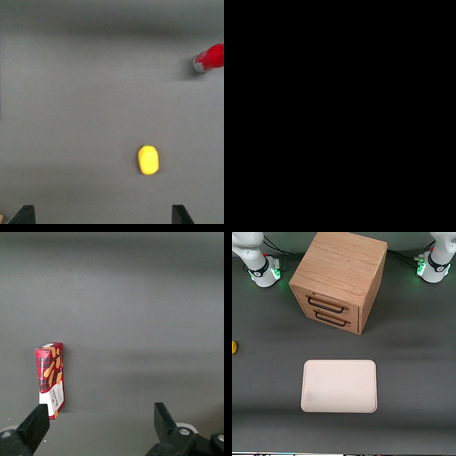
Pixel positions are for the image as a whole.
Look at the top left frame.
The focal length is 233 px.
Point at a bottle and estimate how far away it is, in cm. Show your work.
Pixel: (213, 57)
Endpoints: (213, 46), (223, 66)
Size in pixels = sqrt((223 - 213)**2 + (66 - 46)**2) = 22 px
True size ~ 4.7 cm
Depth = focal length * true size / size in pixels = 233 * 4.7 / 22 = 49.8 cm
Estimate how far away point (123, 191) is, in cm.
65.8
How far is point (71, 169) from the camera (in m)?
0.652
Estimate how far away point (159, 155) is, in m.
0.643
